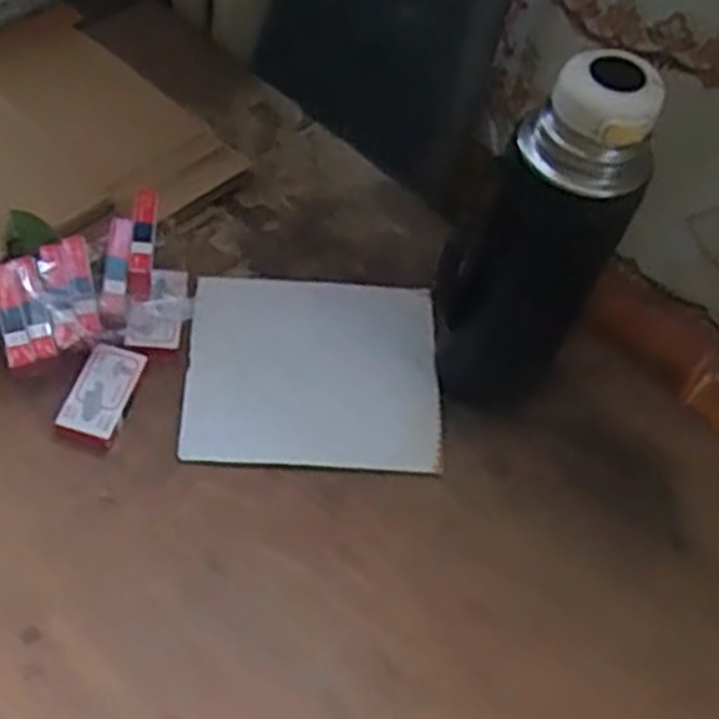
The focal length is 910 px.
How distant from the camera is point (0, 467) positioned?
1.862 feet

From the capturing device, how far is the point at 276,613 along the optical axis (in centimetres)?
53.6

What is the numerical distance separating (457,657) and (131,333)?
0.972 ft

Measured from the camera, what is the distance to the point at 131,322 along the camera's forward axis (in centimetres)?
60.7

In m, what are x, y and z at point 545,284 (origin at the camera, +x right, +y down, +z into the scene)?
(0.109, -0.044, 0.549)

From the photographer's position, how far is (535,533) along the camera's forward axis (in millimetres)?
597

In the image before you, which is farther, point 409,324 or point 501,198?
point 409,324

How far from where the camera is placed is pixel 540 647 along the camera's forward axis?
549 mm

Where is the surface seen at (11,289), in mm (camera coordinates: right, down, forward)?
(-227, -46, 583)

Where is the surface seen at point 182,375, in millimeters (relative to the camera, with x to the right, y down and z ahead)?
(-122, 11, 620)

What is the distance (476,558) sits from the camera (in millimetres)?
577

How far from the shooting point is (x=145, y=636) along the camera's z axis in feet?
1.694

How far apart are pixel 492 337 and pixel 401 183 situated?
0.216m

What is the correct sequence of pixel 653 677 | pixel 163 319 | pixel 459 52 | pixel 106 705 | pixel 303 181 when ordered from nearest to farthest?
pixel 106 705 < pixel 653 677 < pixel 163 319 < pixel 459 52 < pixel 303 181

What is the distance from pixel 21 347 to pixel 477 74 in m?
0.376

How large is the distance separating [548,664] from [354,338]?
0.251m

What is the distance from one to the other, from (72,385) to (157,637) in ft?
0.583

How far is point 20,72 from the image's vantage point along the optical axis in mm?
760

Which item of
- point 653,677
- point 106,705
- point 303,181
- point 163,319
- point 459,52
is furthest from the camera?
point 303,181

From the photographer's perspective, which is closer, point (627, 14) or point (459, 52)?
point (627, 14)

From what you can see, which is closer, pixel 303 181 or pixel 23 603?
pixel 23 603

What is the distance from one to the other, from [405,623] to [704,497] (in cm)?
22.5

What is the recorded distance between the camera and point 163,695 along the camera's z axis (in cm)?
50.0
